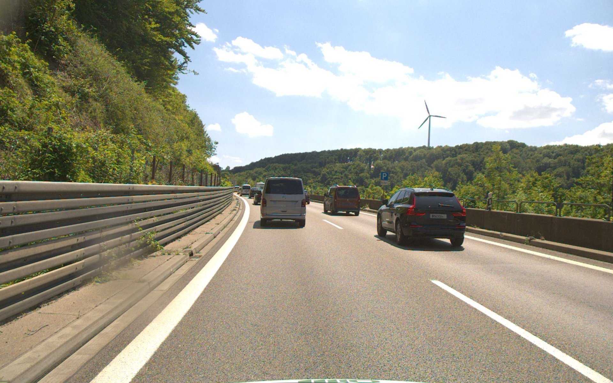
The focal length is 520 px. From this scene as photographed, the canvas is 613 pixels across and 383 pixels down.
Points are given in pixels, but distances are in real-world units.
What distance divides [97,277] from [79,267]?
85 cm

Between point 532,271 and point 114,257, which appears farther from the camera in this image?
point 532,271

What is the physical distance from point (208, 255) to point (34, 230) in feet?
20.9

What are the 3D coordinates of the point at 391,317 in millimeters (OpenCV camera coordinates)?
(961, 1479, 6216)

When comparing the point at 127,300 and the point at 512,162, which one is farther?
the point at 512,162

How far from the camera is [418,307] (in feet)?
22.2

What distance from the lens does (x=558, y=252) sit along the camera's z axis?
44.2 ft

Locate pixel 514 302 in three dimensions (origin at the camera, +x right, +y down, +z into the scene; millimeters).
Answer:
(2857, 1524, 7249)

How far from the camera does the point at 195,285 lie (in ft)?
26.7

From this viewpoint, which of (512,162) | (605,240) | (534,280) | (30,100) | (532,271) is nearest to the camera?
(534,280)

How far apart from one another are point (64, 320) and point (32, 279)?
0.55 meters

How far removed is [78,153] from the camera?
899 centimetres

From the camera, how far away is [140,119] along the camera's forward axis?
2209cm

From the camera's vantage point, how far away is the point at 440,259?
1184cm

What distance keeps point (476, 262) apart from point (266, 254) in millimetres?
4733

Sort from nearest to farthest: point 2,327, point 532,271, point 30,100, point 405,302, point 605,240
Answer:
point 2,327 → point 405,302 → point 532,271 → point 605,240 → point 30,100

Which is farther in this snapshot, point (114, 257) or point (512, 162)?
point (512, 162)

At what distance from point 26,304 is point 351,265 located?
251 inches

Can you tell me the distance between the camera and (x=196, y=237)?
14729 millimetres

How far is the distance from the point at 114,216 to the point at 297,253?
200 inches

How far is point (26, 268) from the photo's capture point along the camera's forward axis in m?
5.36

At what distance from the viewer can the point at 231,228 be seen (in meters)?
19.5

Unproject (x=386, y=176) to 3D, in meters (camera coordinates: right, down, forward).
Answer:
(5.55, -0.84, 38.36)
